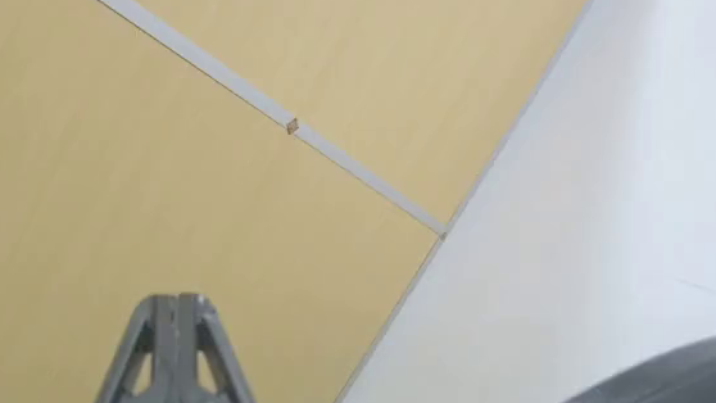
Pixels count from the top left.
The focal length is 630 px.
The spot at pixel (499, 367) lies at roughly one hundred nine centimetres from the camera.
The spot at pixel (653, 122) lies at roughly one hundred seven centimetres from the camera.
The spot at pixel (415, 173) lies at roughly one hundred four centimetres from the camera.
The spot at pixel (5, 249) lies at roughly fifty-seven centimetres from the camera.
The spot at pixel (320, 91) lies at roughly eighty-one centimetres from the camera.
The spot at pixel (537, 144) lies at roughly one hundred fifteen centimetres from the camera.
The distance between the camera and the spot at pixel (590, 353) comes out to one hundred four centimetres.
